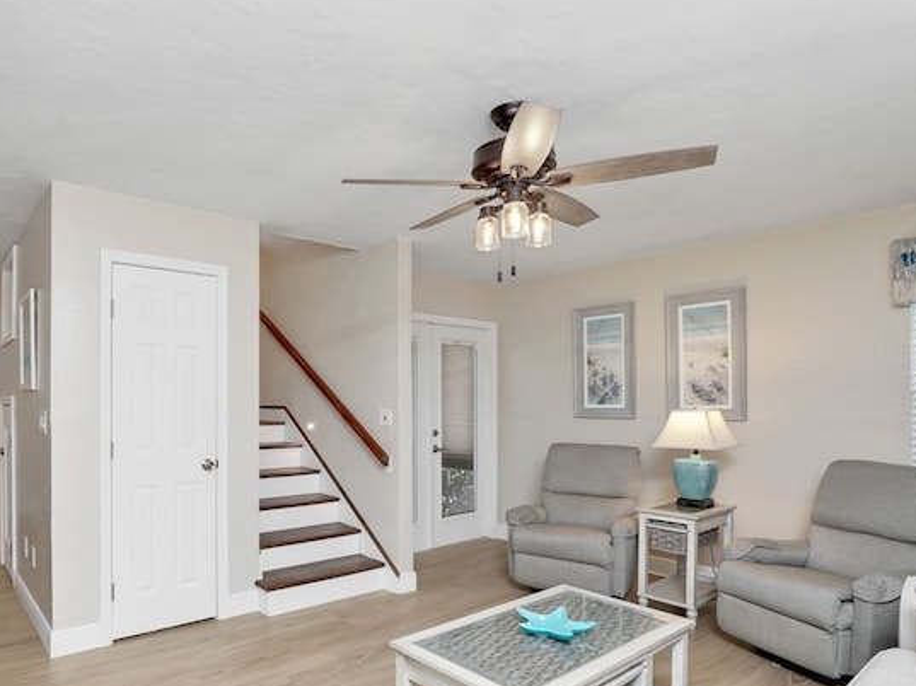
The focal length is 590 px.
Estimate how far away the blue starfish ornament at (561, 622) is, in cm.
216.0
